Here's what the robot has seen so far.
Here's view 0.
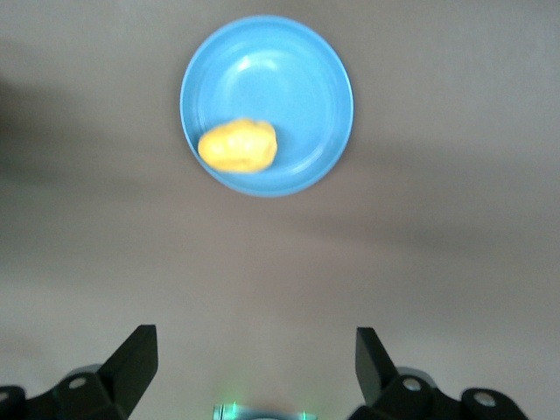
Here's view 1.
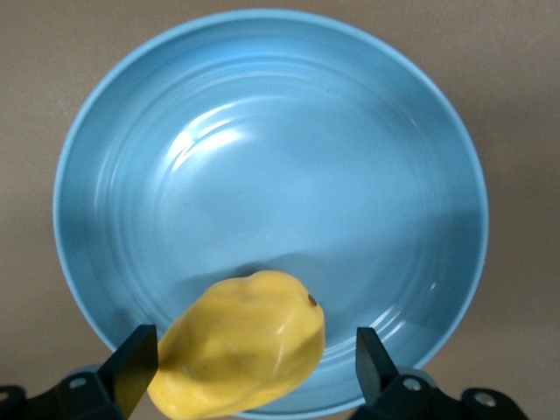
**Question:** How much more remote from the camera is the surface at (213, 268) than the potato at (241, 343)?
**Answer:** 4.8 centimeters

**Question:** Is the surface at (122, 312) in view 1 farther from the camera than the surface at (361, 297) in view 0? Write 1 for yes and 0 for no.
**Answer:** 0

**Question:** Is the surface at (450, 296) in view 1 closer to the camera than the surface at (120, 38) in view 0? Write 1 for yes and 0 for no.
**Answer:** 1

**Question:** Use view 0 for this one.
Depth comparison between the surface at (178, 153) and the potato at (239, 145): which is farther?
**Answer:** the surface at (178, 153)

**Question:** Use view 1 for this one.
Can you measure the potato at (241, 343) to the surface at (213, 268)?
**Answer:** 5.6 centimeters

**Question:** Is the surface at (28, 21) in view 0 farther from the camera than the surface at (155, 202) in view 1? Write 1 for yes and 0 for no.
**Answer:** 1

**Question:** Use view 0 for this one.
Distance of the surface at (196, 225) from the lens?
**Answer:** 47.3 centimeters

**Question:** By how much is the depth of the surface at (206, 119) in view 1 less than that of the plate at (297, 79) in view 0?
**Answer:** 23.1 centimeters

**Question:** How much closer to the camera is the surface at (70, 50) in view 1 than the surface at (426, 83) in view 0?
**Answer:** 23.7 centimeters

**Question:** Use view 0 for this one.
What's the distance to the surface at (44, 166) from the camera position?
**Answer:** 44.2 centimeters

